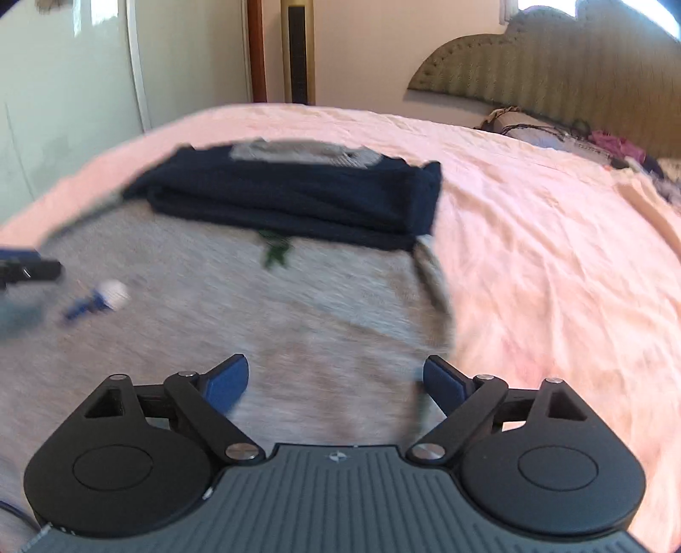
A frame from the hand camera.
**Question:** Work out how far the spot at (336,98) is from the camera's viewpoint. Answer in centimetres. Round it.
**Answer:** That's 133 cm.

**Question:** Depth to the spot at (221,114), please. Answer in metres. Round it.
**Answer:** About 0.67 m.

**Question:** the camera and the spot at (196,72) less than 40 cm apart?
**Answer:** nope

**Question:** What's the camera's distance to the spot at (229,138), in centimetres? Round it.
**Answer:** About 51 cm.

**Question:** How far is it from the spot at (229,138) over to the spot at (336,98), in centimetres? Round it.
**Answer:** The distance is about 105 cm.

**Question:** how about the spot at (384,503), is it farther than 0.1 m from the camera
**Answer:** nope

